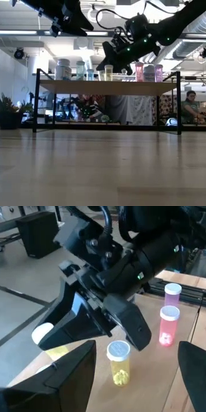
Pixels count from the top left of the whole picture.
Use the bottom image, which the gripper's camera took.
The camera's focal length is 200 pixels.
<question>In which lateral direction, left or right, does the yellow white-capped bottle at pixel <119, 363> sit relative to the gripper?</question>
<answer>I'd say left.</answer>
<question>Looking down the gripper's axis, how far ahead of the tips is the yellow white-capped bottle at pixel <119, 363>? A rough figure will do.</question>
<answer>Estimated 0.09 m.</answer>
